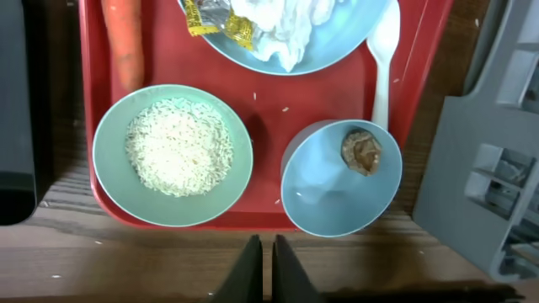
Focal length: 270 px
In order to align with the light-blue plate @ (338, 36), should the arm translate left or right?
Right.
Should the hand be moved left or right to match up with the white spoon @ (382, 40)?
Right.
What is the remaining forward travel for the fingers to reach the light-blue plate @ (338, 36) (centimetres)?
19.5 cm.
